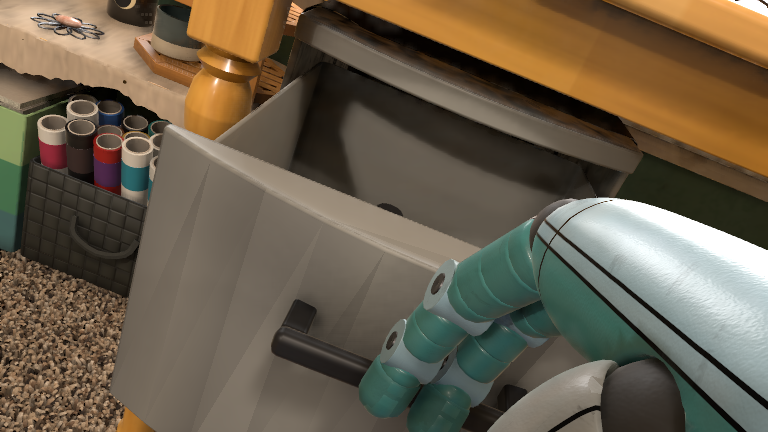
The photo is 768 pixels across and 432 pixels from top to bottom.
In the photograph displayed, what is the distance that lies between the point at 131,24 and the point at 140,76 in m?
0.25

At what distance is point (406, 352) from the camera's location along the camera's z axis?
20.0 centimetres

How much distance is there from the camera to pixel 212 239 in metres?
0.28

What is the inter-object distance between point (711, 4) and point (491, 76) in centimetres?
21.4

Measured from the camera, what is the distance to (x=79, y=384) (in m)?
0.86

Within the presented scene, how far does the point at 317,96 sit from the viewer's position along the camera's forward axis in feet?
2.00

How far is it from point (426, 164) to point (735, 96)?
0.957 feet

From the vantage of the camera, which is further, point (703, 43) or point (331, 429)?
point (703, 43)

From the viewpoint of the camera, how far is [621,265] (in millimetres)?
101

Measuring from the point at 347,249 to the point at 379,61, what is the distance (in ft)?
0.84

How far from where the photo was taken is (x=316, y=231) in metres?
0.26

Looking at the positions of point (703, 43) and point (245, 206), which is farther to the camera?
point (703, 43)

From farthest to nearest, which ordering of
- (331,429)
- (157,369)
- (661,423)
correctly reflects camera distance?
(157,369) → (331,429) → (661,423)

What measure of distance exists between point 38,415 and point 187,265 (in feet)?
2.19

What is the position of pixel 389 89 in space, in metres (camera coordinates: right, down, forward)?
(0.006, -0.127, 0.598)

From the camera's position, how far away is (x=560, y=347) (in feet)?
0.88

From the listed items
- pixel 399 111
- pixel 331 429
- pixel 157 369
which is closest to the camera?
pixel 331 429

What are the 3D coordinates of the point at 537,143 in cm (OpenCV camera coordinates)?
(12.4, -5.9, 48.2)

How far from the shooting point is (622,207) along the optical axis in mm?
120

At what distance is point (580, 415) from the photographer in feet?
0.27

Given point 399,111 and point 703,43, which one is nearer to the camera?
point 703,43

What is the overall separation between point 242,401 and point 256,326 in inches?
1.91

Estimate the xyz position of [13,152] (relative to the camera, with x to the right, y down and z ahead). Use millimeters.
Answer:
(-588, -101, 946)
